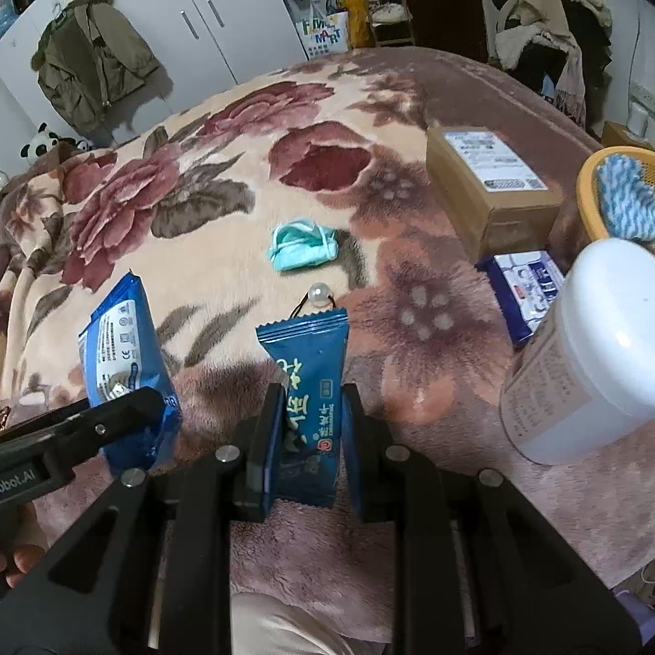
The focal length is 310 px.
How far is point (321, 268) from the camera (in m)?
0.334
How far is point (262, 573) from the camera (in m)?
0.197
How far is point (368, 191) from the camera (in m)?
0.369
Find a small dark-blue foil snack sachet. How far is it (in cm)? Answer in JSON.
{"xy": [311, 398], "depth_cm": 10.7}
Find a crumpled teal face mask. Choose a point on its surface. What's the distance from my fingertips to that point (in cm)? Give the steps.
Where the fingertips would meet: pixel (310, 406), depth ≈ 12.9 cm
Crumpled teal face mask: pixel (306, 247), depth ≈ 32.4 cm
Forward = object depth − fingertip depth = 32.4 − 12.9 = 19.5 cm
Right of the fingertips ≈ -0.3 cm
Down from the fingertips ≈ -11.4 cm
Total distance = √(forward² + right² + down²) = √(19.5² + (-0.3)² + (-11.4)²) = 22.6 cm
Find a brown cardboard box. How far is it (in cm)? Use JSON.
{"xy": [489, 187], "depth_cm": 23.0}
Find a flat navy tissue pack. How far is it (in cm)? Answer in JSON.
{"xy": [527, 287], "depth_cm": 22.7}
